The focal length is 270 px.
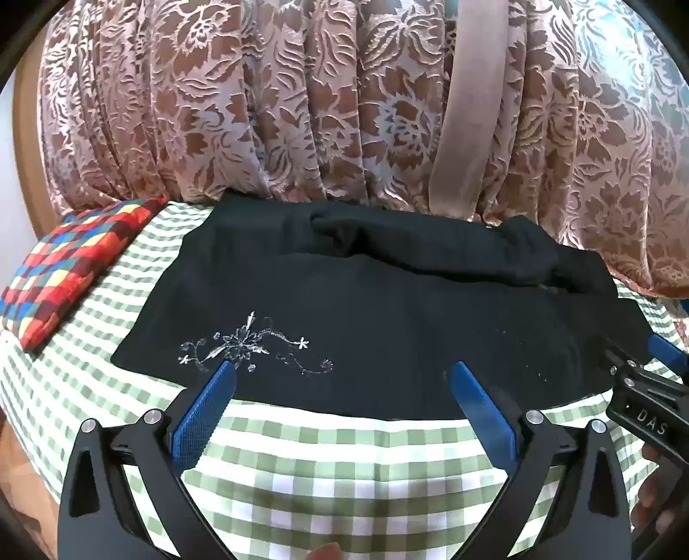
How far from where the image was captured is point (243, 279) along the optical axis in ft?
0.985

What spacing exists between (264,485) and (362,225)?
294 mm

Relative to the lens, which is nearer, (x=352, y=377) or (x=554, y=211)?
(x=352, y=377)

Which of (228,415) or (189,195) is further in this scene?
(189,195)

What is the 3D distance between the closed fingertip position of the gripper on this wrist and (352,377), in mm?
95

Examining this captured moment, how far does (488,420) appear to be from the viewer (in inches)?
2.90

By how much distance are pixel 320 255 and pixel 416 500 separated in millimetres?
281

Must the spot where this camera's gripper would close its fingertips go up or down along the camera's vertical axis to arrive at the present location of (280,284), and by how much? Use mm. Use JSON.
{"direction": "up", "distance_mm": 39}

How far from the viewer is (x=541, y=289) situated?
0.303 m

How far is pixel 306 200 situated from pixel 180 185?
286mm

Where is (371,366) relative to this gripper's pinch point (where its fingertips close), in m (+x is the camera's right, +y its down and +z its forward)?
(0.024, 0.034, 0.094)

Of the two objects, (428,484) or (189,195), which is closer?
(428,484)

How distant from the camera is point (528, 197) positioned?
0.414 metres

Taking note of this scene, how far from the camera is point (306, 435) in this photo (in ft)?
0.586

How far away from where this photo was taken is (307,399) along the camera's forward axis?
200 millimetres

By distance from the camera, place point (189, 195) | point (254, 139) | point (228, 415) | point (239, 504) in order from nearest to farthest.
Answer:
point (239, 504), point (228, 415), point (254, 139), point (189, 195)

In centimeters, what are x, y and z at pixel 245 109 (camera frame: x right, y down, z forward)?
(-16.2, -29.2, 34.0)

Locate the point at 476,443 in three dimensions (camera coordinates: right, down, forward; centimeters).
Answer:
(10.7, 12.7, 17.0)

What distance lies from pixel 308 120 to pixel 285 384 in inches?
14.75

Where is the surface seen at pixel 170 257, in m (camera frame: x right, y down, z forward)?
(-0.289, -0.050, 0.371)

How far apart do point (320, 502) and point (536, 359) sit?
25.0 cm

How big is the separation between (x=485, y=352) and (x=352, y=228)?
21.3cm

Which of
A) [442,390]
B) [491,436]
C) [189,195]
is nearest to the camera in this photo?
[491,436]

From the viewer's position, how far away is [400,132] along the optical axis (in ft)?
1.202

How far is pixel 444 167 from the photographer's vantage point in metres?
0.399

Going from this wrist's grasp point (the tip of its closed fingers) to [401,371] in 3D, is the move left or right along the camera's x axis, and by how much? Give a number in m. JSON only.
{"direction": "right", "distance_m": 0.050}

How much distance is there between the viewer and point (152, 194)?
0.493 meters
